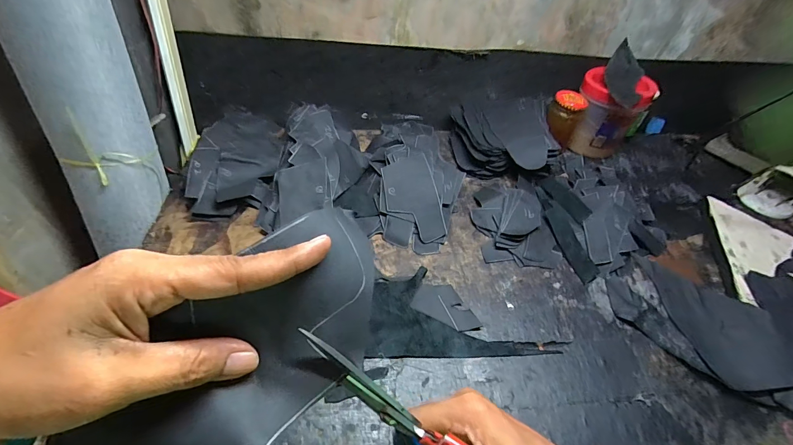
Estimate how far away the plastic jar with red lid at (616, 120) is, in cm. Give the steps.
Edge pixels: (605, 66), (585, 157)
Physical span ≈ 17.9 cm
Span in pixels = √((605 − 585)² + (157 − 66)²) = 93 px
Focal length ≈ 350 px
Distance from the camera = focal length × physical span ÷ span in pixels = 350 × 17.9 ÷ 93 = 67.4 cm
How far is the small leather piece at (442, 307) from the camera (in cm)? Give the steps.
Edge pixels: (415, 292), (482, 325)
Physical span ≈ 9.7 cm
Span in pixels = √((482 − 415)² + (325 − 292)²) = 75 px
Distance from the camera = focal length × physical span ÷ span in pixels = 350 × 9.7 ÷ 75 = 45.3 cm
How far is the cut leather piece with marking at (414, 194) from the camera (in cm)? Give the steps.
Edge pixels: (400, 158), (426, 243)
Physical span ≈ 13.7 cm
Span in pixels = √((426 − 400)² + (243 − 158)²) = 89 px
Distance from the camera = focal length × physical span ÷ span in pixels = 350 × 13.7 ÷ 89 = 53.9 cm
